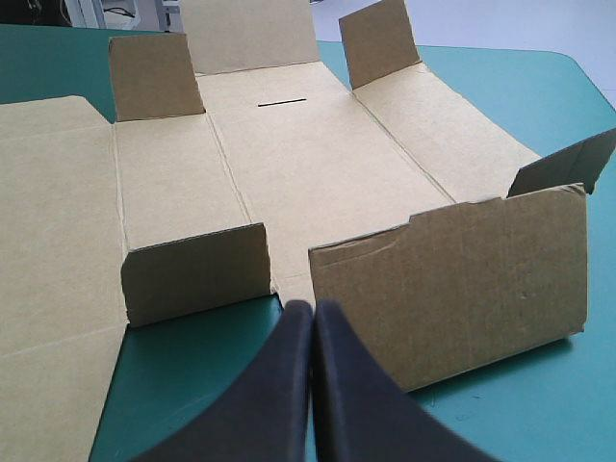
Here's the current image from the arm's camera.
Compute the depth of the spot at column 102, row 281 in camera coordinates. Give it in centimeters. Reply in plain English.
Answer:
From where the picture was taken, the spot at column 102, row 281 is about 34.2 centimeters away.
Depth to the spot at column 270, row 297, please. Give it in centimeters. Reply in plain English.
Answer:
In this image, the depth of the spot at column 270, row 297 is roughly 33.4 centimeters.
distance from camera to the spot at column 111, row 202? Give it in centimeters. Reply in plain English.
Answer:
The spot at column 111, row 202 is at a depth of 41.0 centimeters.
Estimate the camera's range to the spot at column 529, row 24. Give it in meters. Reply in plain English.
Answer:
The spot at column 529, row 24 lies at roughly 0.851 meters from the camera.
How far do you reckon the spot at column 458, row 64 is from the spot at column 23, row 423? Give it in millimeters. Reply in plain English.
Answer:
In the real scene, the spot at column 458, row 64 and the spot at column 23, row 423 are separated by 619 millimeters, point to point.
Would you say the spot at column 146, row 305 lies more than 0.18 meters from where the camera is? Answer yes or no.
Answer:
yes
